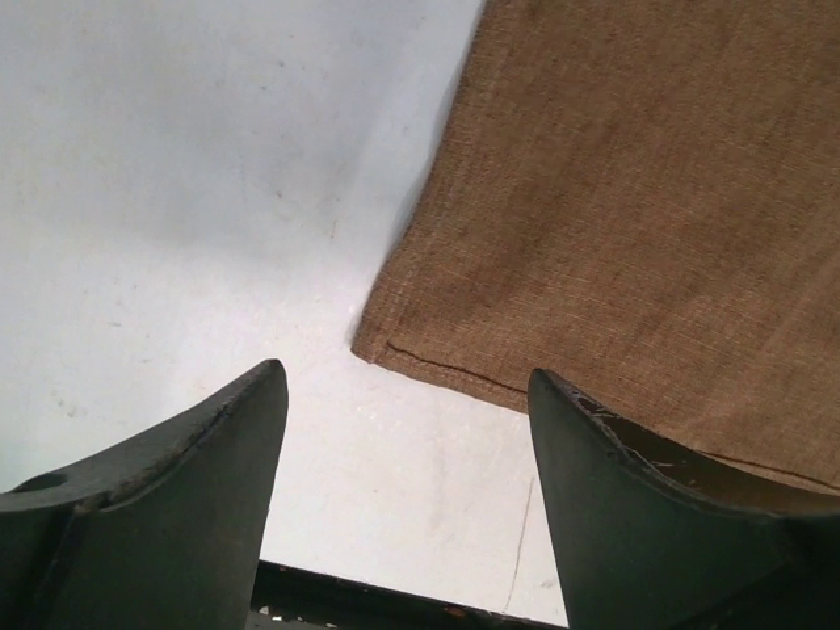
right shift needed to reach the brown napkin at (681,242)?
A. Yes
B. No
A. Yes
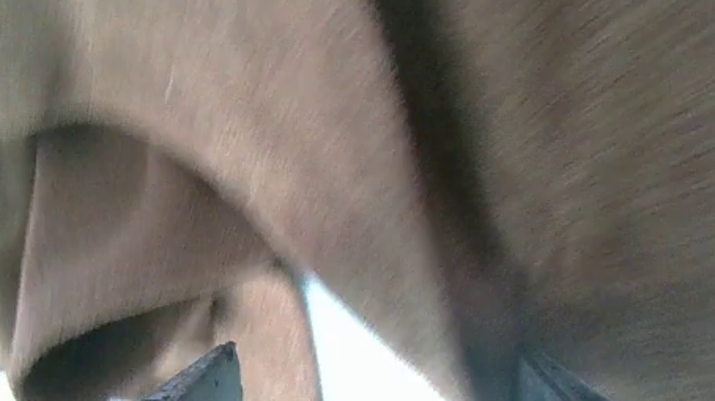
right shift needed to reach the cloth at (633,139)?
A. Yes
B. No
A. Yes
